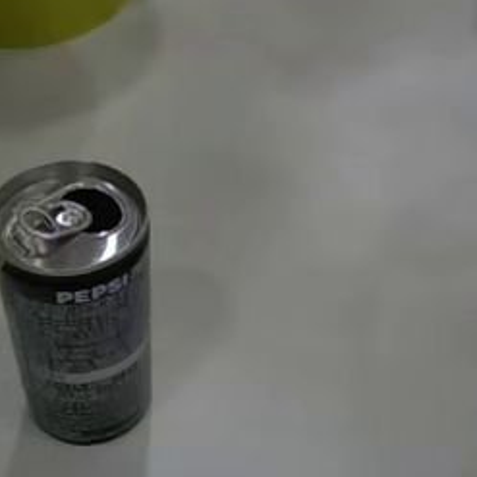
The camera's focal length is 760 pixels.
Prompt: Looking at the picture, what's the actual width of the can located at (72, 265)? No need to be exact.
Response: About 2 in.

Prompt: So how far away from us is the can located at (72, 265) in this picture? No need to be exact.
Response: About 9 in.

